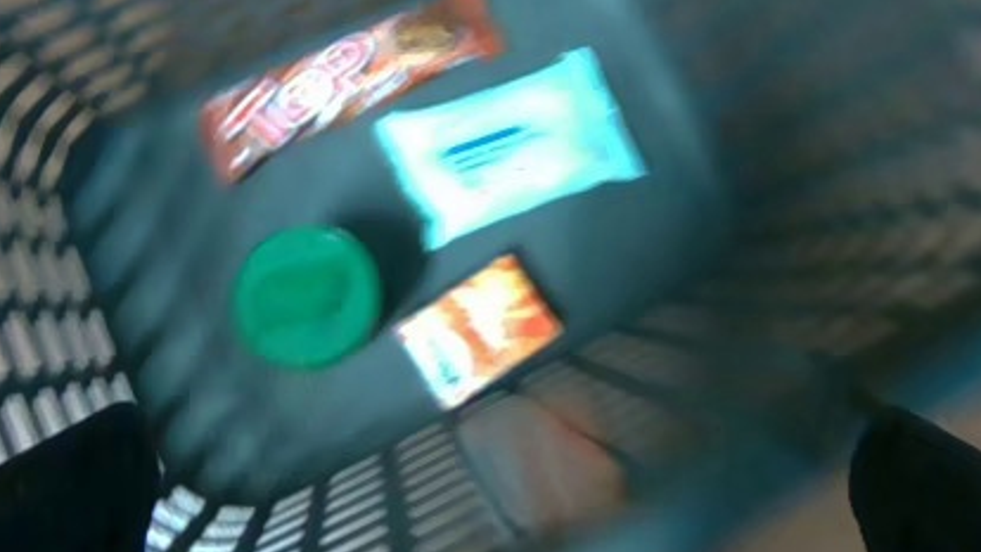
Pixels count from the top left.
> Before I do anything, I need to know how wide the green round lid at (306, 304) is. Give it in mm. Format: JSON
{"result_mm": 67}
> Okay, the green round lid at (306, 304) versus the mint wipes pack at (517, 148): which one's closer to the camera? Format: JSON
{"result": "green round lid"}
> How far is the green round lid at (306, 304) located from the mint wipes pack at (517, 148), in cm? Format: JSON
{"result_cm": 16.1}
